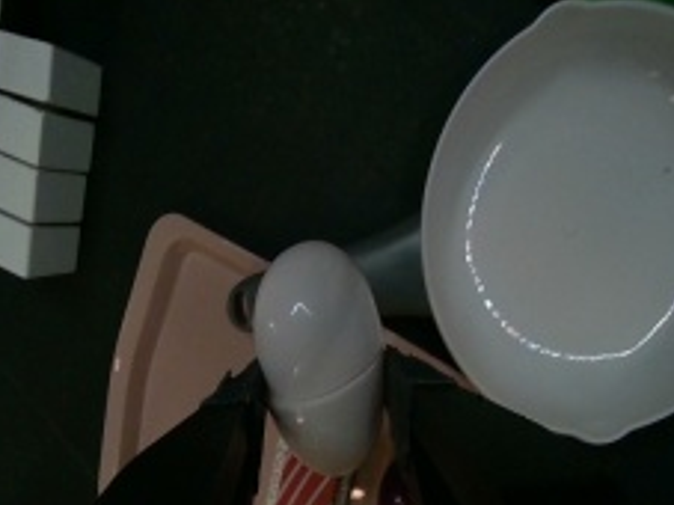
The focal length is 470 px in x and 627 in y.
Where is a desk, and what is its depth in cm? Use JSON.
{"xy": [158, 96], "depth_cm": 23.4}
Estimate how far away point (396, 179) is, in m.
0.201
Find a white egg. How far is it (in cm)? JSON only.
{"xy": [316, 340], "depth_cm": 11.8}
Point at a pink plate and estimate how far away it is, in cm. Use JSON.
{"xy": [167, 334], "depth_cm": 24.7}
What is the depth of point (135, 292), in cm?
24.3
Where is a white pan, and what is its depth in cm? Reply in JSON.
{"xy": [580, 209], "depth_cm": 17.2}
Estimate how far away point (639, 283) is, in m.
0.169
